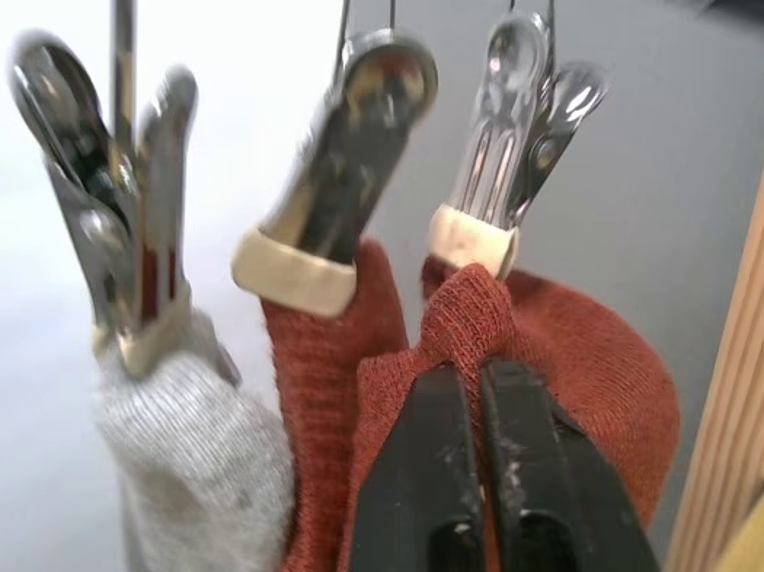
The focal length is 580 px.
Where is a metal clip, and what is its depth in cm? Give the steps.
Pixel: (294, 261)
Edges: (281, 303), (398, 32)
Span in the image = sqrt((398 - 281)**2 + (303 - 32)**2) = 295 px
Actual span ~ 5.6 cm
Depth = focal length * actual span / span in the image = 580 * 5.6 / 295 = 11.0 cm
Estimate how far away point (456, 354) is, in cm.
10.6
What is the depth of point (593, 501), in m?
0.07
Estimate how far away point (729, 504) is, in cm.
49.0
